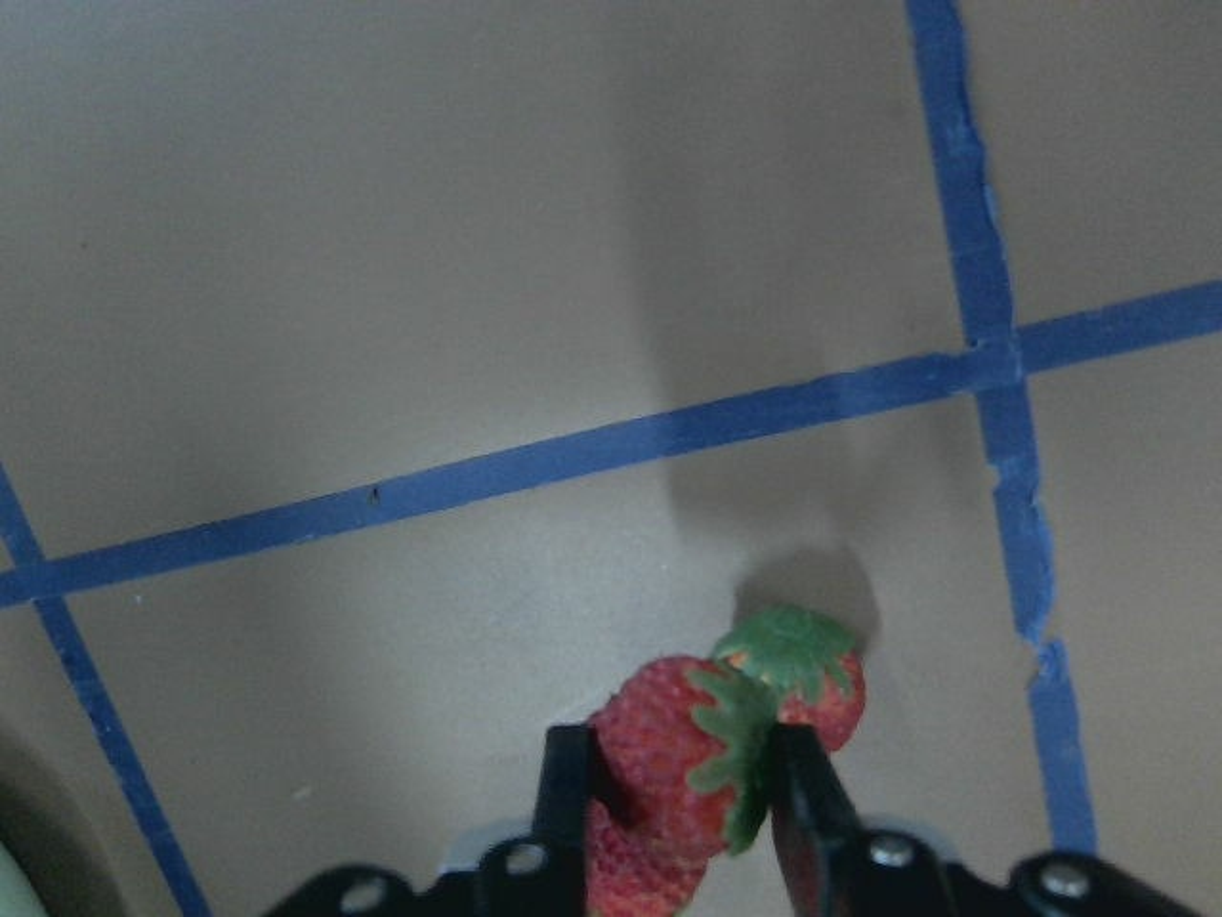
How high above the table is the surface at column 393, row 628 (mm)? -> 0 mm
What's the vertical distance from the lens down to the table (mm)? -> 183 mm
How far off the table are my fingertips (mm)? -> 47 mm
